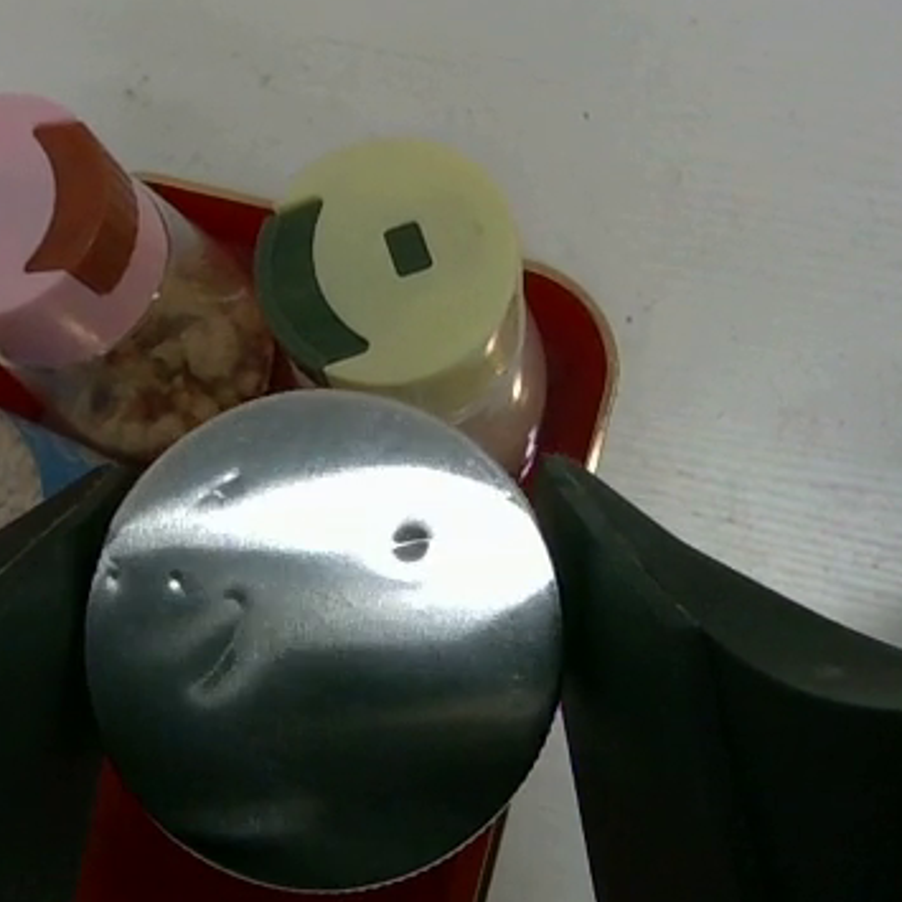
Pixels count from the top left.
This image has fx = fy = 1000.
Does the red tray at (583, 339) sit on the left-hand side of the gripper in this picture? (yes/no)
no
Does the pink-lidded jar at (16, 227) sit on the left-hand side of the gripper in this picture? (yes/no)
yes
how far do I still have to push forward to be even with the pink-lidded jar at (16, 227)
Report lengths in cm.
Estimated 5.7 centimetres.
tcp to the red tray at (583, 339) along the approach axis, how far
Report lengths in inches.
Approximately 3.6 inches.
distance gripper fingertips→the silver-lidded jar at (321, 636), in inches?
I estimate 1.5 inches.
